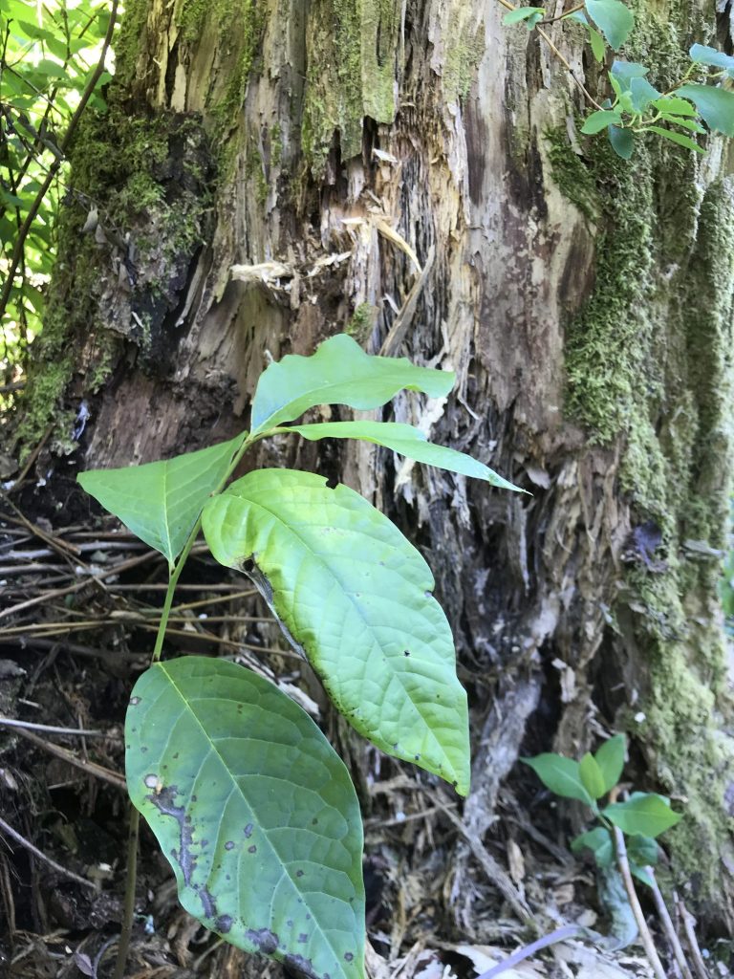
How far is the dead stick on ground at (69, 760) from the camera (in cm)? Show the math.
Edge pixels: (8, 729), (126, 785)
Physical span ≈ 7.1 cm
Span in the image = √((126 - 8)² + (785 - 729)²) = 131 px
Focal length ≈ 780 px
Depth = focal length × physical span / span in the image = 780 × 7.1 / 131 = 42.3 cm
